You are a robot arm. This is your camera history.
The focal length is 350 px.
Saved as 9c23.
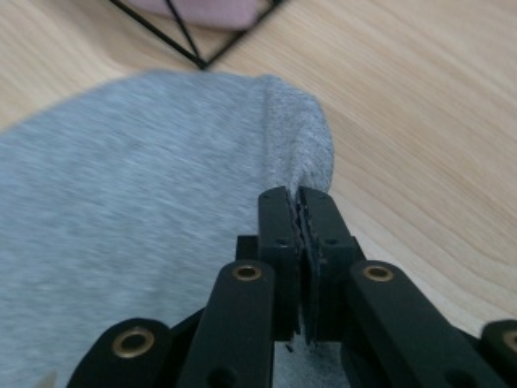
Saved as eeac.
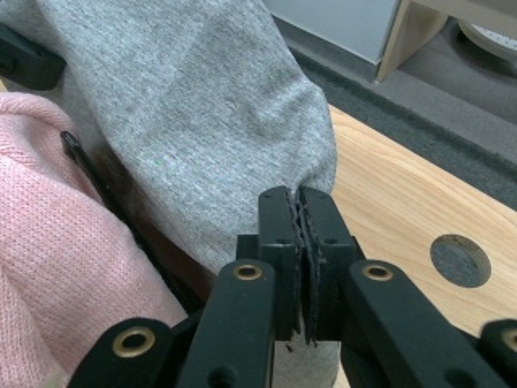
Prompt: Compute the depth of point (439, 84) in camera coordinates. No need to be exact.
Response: ~55 inches

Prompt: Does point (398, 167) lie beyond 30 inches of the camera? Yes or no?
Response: no

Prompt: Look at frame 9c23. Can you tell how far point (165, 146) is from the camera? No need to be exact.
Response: ~7 inches

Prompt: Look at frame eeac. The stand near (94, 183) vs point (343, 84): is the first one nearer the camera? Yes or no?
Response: yes

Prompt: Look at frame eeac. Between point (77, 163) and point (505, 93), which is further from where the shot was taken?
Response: point (505, 93)

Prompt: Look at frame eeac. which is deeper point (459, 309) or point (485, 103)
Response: point (485, 103)

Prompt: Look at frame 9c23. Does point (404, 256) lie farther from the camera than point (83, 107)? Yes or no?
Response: no

